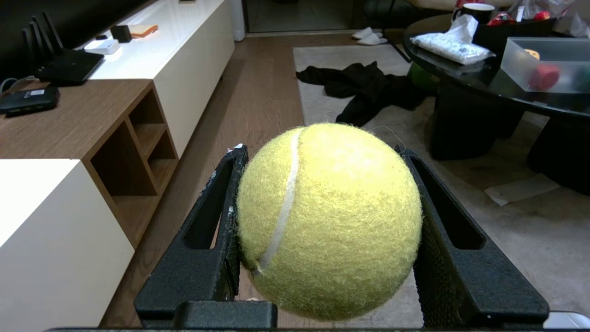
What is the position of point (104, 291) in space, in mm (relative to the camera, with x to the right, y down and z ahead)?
(-395, 255, 642)

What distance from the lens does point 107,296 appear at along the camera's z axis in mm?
653

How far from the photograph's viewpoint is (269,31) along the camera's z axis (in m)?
2.43

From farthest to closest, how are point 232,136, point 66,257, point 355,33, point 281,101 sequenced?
1. point 355,33
2. point 281,101
3. point 232,136
4. point 66,257

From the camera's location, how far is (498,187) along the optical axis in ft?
3.42

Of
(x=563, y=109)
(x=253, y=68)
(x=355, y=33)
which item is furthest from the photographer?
(x=355, y=33)

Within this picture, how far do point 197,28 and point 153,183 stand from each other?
695 millimetres

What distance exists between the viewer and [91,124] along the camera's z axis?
66.2 centimetres

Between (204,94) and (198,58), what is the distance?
0.481ft

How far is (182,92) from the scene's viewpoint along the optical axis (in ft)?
3.48

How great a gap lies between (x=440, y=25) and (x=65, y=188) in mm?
1194

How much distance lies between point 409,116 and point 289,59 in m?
0.95

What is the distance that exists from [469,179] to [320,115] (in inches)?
27.30

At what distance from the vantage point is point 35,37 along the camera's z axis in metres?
0.80

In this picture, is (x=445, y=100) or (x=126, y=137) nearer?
(x=126, y=137)

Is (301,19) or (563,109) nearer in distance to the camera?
(563,109)

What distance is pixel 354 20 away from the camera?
2.54m

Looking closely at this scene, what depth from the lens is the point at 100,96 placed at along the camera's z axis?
0.76 metres

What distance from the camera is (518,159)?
3.758 ft

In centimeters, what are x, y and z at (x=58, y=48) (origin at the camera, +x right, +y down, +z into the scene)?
(-67.8, -35.7, 88.4)

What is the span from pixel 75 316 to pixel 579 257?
1.24m

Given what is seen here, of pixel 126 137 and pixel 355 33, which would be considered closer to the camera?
pixel 126 137

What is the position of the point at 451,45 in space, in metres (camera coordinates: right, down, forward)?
(0.458, -0.359, 0.857)
